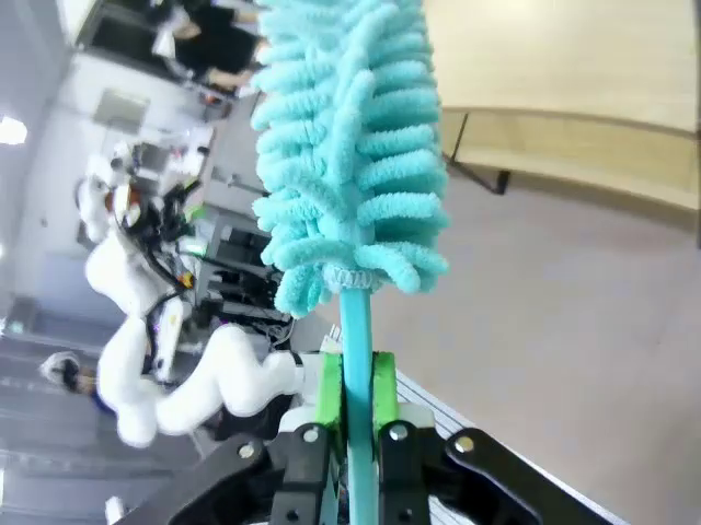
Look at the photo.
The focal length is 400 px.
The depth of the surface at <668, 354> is 44 cm.
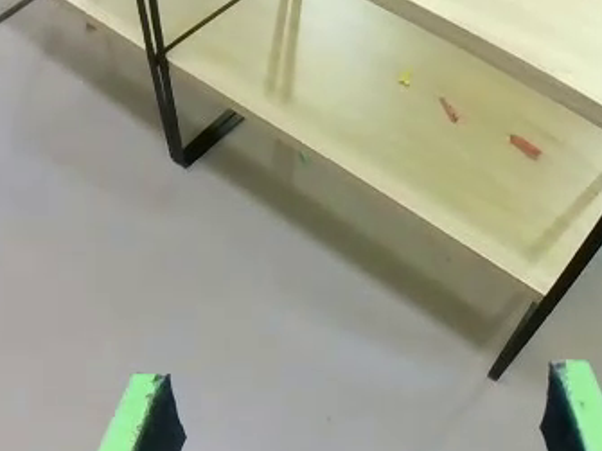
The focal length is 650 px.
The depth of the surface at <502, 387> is 57 cm.
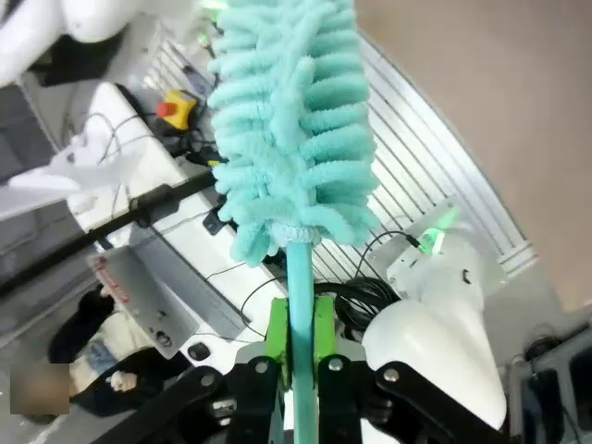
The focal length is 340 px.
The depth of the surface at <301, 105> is 11 cm.
